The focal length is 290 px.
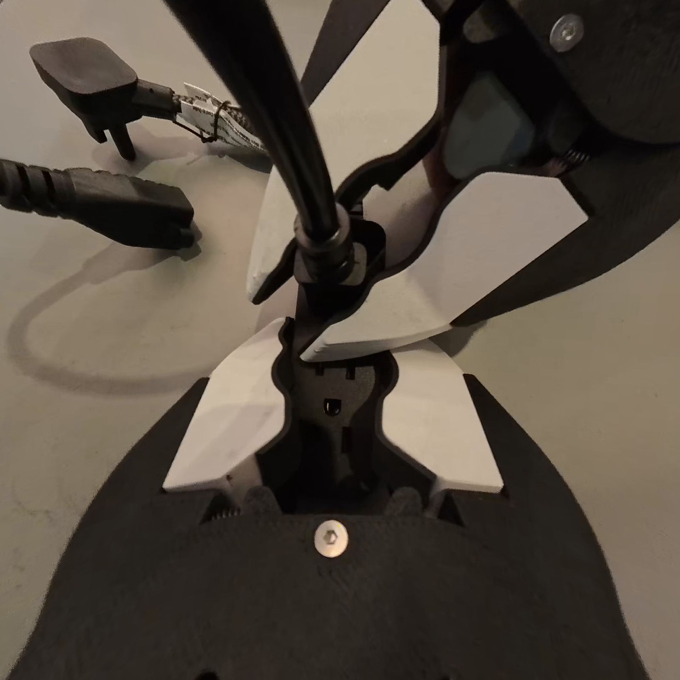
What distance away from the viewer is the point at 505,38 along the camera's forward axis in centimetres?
6.5

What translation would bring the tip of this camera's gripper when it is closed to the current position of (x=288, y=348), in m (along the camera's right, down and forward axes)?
(-0.020, 0.012, -0.028)

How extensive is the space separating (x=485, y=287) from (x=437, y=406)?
0.117 ft

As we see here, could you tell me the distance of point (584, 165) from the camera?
0.218 ft

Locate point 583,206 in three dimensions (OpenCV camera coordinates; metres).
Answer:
(0.059, -0.032, 0.068)

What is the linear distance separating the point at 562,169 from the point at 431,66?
0.133 feet

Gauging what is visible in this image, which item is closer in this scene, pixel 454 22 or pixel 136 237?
pixel 454 22

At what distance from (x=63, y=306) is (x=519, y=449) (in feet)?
0.690

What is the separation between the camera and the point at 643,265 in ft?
0.501

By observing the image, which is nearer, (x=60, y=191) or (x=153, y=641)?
(x=153, y=641)

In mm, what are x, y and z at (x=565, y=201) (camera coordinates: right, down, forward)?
(55, -33, 69)

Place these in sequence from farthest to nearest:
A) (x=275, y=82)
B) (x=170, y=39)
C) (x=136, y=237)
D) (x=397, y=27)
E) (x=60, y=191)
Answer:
(x=170, y=39), (x=136, y=237), (x=60, y=191), (x=397, y=27), (x=275, y=82)

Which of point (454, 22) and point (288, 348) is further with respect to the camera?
point (288, 348)

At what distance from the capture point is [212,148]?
17.2cm

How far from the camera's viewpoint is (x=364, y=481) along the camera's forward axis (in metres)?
0.128

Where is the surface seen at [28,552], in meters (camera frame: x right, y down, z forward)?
(-0.137, 0.093, 0.125)

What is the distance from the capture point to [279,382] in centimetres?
9.2

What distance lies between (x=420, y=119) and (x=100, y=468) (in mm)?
185

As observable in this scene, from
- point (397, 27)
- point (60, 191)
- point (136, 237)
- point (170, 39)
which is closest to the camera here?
point (397, 27)

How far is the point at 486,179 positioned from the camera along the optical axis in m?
0.072

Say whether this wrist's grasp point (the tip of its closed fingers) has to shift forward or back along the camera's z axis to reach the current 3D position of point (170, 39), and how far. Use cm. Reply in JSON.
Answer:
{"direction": "forward", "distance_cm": 4.7}

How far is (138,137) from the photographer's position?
0.174 m

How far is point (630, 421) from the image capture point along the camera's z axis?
0.445ft

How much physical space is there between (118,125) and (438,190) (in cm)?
16.7

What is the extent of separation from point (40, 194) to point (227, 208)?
3.01 inches

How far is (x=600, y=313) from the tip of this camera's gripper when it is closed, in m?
0.135

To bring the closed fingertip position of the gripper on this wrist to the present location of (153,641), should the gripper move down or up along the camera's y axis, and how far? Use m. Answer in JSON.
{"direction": "down", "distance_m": 0.050}
